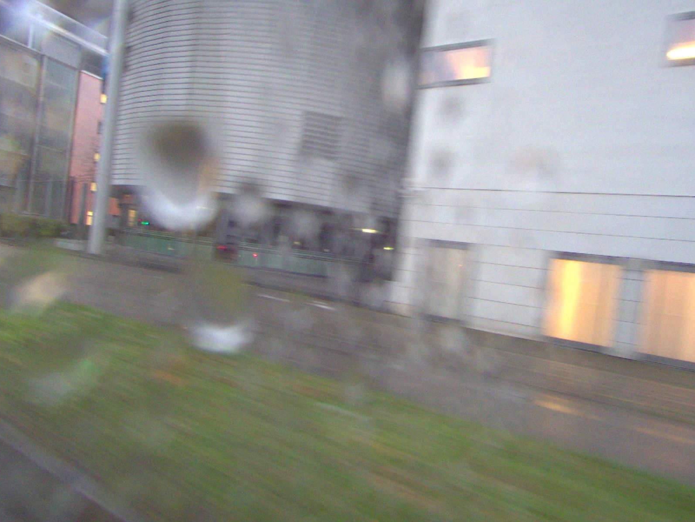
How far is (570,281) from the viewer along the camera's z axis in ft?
33.3

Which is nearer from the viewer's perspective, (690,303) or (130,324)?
(130,324)

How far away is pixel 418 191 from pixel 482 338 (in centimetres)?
421

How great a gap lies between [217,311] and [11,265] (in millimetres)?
8415

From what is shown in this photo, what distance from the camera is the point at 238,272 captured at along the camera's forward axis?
19.4m

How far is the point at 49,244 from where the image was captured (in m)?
21.8

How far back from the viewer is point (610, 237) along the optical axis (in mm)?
9744

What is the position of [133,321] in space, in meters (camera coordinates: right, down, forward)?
(-3.14, 0.86, 6.36)

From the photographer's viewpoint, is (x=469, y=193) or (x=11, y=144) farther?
(x=11, y=144)

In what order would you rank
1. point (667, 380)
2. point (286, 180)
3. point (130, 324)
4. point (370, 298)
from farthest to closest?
point (286, 180), point (370, 298), point (667, 380), point (130, 324)

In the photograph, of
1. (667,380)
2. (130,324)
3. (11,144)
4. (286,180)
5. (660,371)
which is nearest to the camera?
(130,324)

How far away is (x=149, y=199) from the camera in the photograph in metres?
24.0

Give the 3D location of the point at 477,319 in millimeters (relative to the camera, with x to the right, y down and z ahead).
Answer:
(3415, 1470, 11163)

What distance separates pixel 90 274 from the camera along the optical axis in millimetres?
13003

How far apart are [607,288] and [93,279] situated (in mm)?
13297

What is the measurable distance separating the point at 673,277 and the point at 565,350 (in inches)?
105

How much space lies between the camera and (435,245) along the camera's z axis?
38.8ft

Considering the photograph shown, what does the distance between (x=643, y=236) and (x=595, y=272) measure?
48.1 inches

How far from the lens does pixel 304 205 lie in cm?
2039

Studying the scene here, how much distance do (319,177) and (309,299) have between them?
8336mm

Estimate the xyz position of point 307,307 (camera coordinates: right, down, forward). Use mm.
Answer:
(-1073, 1213, 11635)

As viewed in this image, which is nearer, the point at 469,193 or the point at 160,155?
the point at 469,193

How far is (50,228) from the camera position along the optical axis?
835 inches
